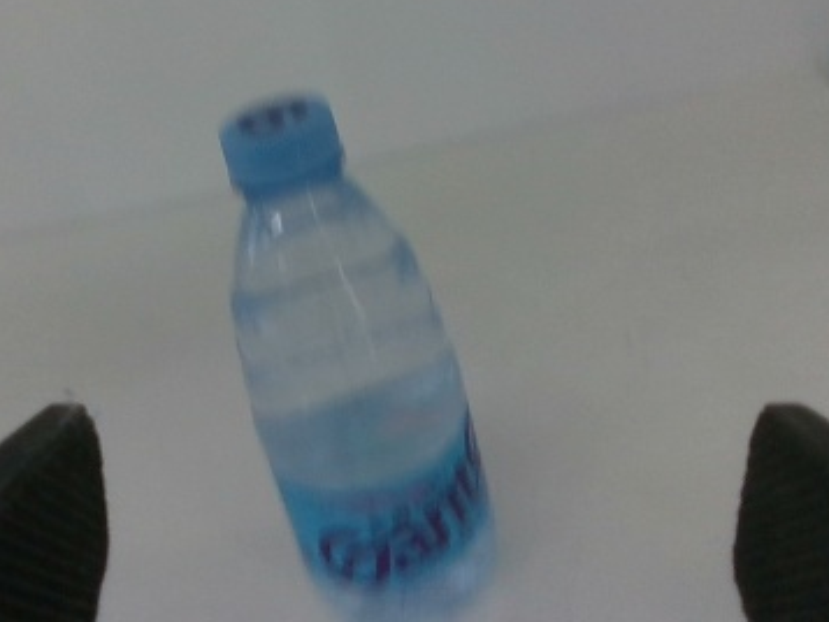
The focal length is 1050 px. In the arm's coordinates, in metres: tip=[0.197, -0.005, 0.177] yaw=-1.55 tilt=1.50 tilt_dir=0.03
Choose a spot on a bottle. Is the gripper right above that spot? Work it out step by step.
Bottle: at (354, 379)
Where the gripper would land: below the image
Gap right in the image ~ -0.029 m
Gap up in the image ~ 0.152 m
Image right, in the arm's axes = (cos(yaw), sin(yaw)) = (cos(-1.55), sin(-1.55)) = (0.021, -1.000)
Image up, in the arm's axes = (-sin(yaw), cos(yaw)) = (1.000, 0.021)
Move = gap right * image right + gap up * image up = -0.029 * (0.021, -1.000) + 0.152 * (1.000, 0.021) = (0.151, 0.032) m
Target = tip + move = (0.197, -0.005) + (0.151, 0.032) = (0.348, 0.027) m
Distance to move = sqrt(0.151**2 + 0.032**2) = 0.154 m
Lined up (within 0.02 m)? 0.154 >= 0.02, so no
